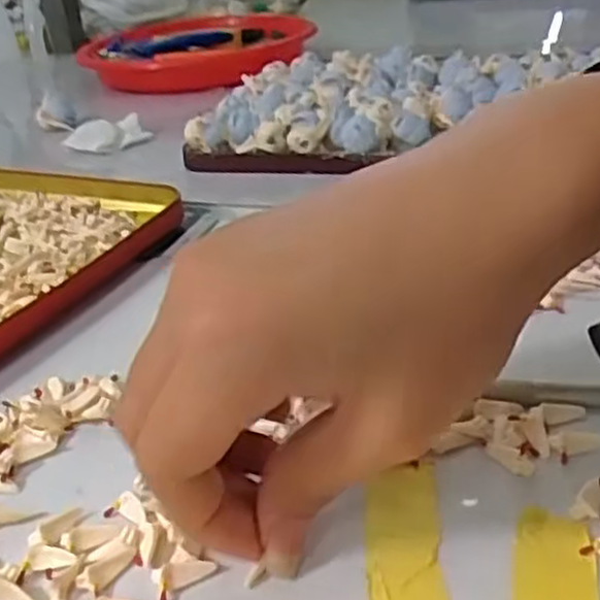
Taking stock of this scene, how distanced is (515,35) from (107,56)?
56.2 centimetres

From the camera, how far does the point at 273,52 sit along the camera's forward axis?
650mm

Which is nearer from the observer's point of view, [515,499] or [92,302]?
[515,499]

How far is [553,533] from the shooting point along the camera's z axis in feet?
0.669

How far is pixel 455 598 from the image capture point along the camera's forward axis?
0.619ft

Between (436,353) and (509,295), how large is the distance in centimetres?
2.2

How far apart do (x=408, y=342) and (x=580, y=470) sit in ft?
0.304

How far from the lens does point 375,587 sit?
195 mm

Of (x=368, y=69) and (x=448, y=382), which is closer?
(x=448, y=382)

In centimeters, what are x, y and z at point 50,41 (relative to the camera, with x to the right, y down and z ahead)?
(-27.7, -28.6, 85.0)

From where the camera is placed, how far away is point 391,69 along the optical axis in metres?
0.564

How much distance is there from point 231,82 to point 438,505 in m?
0.508

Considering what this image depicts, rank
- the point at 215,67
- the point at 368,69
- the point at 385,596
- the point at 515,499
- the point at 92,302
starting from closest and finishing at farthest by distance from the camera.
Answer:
the point at 385,596 → the point at 515,499 → the point at 92,302 → the point at 368,69 → the point at 215,67

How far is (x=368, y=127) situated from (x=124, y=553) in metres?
0.291

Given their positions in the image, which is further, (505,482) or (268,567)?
(505,482)

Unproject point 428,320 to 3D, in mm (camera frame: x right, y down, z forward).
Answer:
(27, 4, 164)

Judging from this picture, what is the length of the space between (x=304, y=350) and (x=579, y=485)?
10.8cm

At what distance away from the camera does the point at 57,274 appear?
13.50 inches

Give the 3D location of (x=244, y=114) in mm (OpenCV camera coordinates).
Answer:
(-33, -112, 467)

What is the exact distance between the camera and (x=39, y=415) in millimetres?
259

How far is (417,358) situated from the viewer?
0.540 ft

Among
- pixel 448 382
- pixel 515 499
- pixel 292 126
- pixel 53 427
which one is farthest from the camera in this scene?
pixel 292 126

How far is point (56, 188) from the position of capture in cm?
44.9
